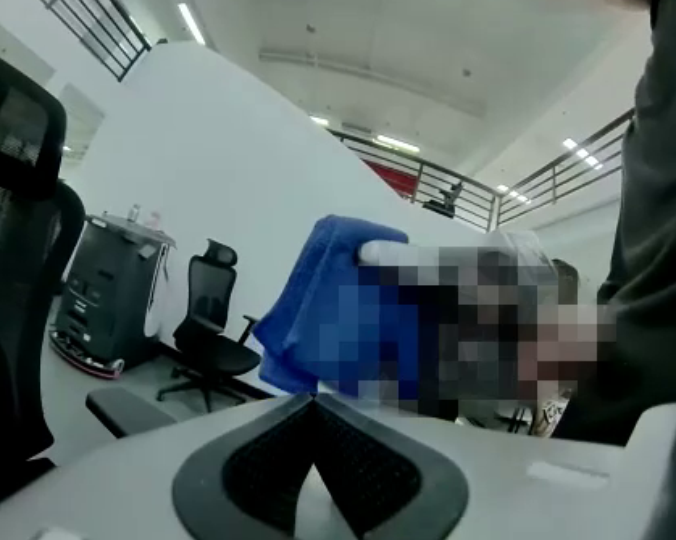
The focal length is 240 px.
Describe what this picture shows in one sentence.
A tilted wrist-camera view of a bright indoor space shows a blue towel beyond a dark gripper, with black office chairs, a dark machine against a white wall, railings above, and a blurred-out area next to the towel.

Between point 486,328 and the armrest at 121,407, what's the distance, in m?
about 0.47 metres

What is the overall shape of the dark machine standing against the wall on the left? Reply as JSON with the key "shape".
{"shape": "boxy"}

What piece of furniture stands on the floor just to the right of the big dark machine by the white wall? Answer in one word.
chair

